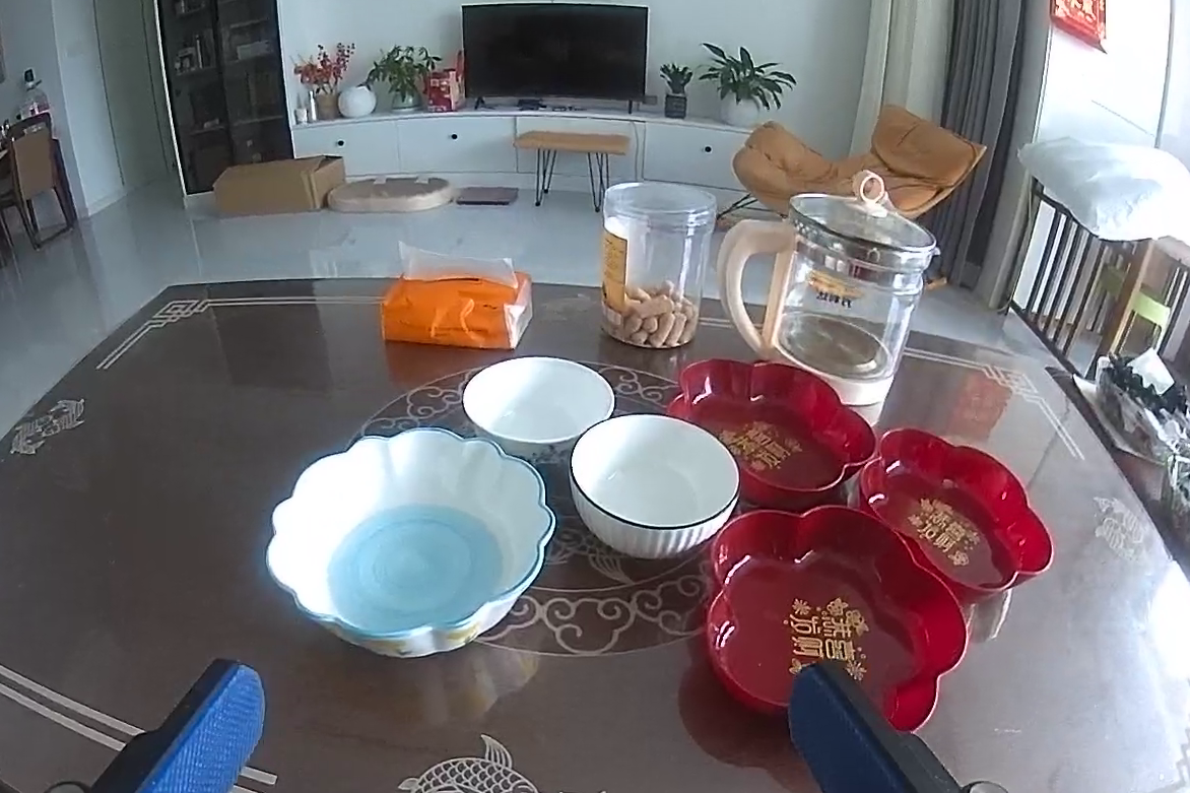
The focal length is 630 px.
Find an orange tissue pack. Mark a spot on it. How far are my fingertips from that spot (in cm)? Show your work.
Where the fingertips would meet: at (522, 647), depth ~ 13.1 cm
Orange tissue pack: at (443, 301), depth ~ 61.3 cm
Forward = object depth - fingertip depth = 61.3 - 13.1 = 48.2 cm
Right of the fingertips ~ -8.1 cm
Down from the fingertips ~ -22.1 cm
Total distance = sqrt(forward**2 + right**2 + down**2) = sqrt(48.2**2 + (-8.1)**2 + (-22.1)**2) = 53.6 cm
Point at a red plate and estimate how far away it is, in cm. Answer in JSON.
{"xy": [820, 585], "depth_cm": 38.8}
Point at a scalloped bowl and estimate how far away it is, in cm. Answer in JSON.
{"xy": [945, 498], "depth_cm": 44.9}
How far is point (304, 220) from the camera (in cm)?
260.4
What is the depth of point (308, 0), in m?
2.32
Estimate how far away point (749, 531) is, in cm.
39.4
